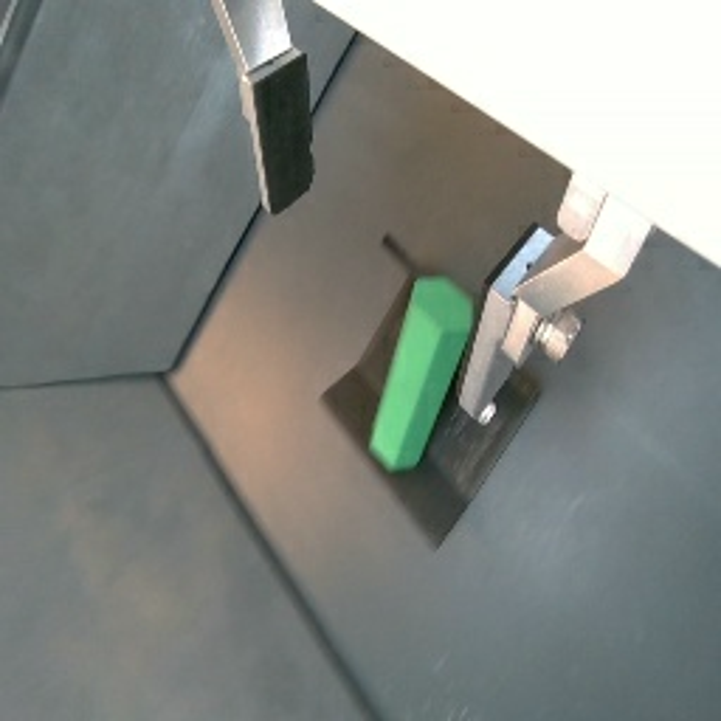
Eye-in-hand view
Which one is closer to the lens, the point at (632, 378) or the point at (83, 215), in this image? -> the point at (632, 378)
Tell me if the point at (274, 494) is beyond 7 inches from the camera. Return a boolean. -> true
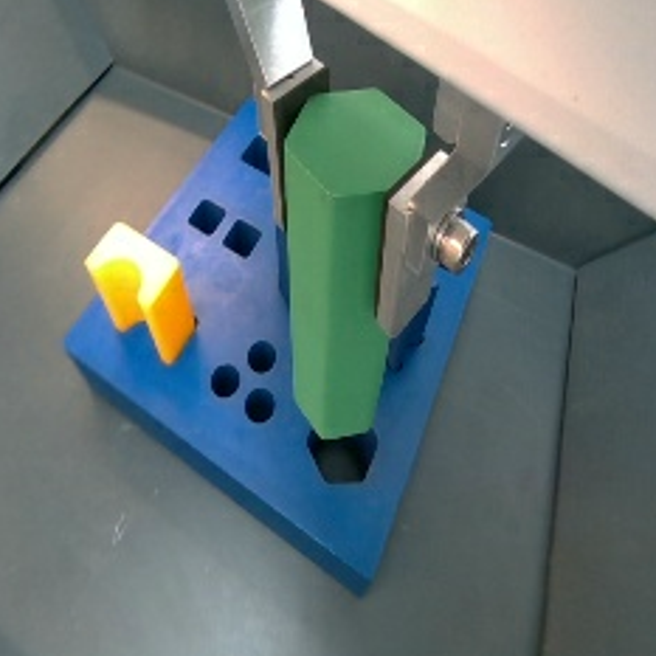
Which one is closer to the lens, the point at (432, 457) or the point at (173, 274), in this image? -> the point at (173, 274)
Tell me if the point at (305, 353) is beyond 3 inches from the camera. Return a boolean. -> true
